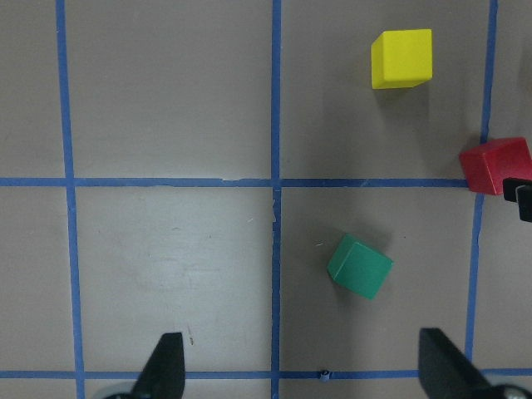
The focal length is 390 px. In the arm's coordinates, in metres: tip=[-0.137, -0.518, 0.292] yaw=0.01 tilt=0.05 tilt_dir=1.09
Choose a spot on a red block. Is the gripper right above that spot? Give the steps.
Red block: at (501, 158)
Where the gripper would land: (275, 232)
Error right in the picture ≈ 0.236 m
Error up in the picture ≈ 0.080 m
Picture right, in the arm's axes = (cos(yaw), sin(yaw)) = (cos(0.01), sin(0.01)) = (1.000, 0.010)
Picture up, in the arm's axes = (-sin(yaw), cos(yaw)) = (-0.010, 1.000)
Move = error right * picture right + error up * picture up = 0.236 * (1.000, 0.010) + 0.080 * (-0.010, 1.000) = (0.235, 0.082) m
New position = tip + move = (-0.137, -0.518) + (0.235, 0.082) = (0.098, -0.436) m
Length of the move = sqrt(0.235^2 + 0.082^2) = 0.249 m
Lined up (within 0.02 m)? 0.249 >= 0.02, so no
